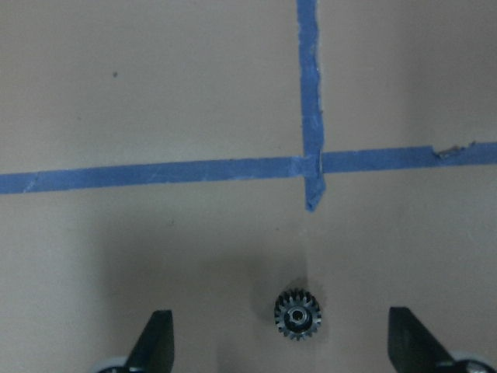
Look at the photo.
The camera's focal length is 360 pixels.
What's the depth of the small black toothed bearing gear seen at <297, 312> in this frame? 0.173 m
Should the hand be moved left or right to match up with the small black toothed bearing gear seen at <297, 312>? Right
